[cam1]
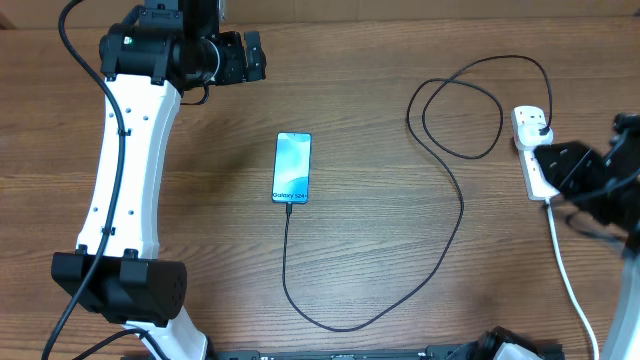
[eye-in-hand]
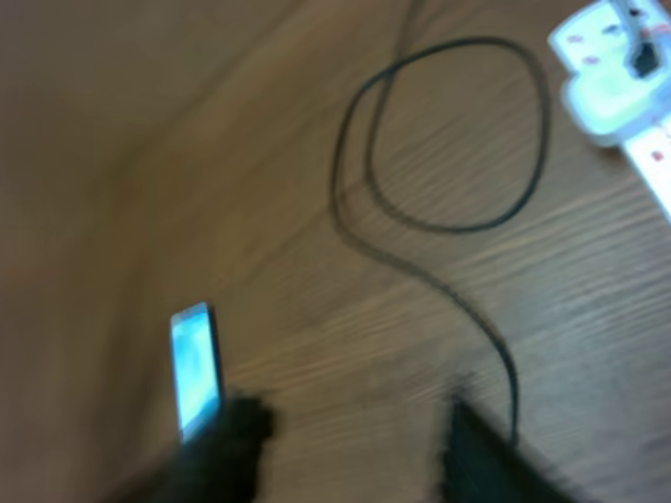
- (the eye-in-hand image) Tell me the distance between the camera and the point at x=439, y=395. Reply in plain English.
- Close to 0.368 metres.
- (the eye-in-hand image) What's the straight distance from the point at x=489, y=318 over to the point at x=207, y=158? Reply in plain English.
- About 0.424 metres, straight-line.
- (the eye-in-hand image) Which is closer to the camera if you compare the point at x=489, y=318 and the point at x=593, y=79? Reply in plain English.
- The point at x=593, y=79 is nearer.
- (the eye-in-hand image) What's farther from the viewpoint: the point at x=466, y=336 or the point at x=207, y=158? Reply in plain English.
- The point at x=207, y=158 is more distant.
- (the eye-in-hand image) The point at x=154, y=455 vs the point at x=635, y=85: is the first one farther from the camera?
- Yes.
